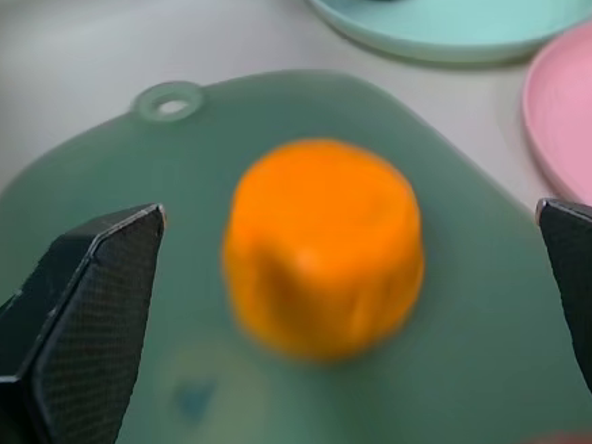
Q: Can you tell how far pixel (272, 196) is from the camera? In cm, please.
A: 15.7 cm
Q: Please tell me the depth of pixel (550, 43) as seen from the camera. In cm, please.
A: 28.4 cm
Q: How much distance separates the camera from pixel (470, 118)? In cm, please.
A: 26.4 cm
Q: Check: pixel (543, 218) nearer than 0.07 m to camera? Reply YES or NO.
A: NO
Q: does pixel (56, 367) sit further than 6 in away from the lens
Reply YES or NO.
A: NO
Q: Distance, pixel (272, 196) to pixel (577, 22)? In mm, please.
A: 242 mm
